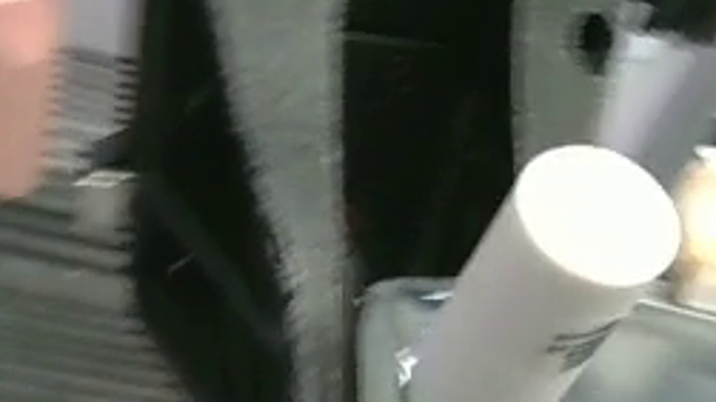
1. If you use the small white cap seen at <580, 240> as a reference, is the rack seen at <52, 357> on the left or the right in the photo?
left
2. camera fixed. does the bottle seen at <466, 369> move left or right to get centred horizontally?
left
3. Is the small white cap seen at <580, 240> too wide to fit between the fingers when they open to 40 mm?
no
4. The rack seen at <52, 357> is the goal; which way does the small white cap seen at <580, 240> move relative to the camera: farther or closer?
farther
